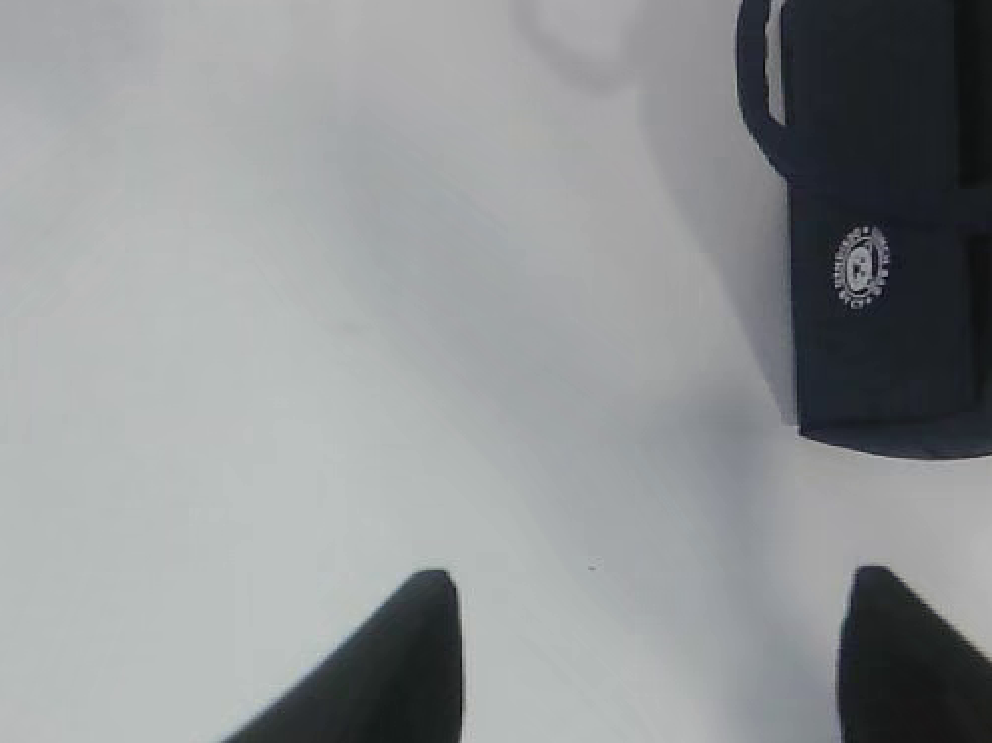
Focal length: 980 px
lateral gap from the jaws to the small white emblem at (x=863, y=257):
Right 87 mm
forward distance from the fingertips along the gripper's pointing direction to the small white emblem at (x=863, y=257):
281 mm
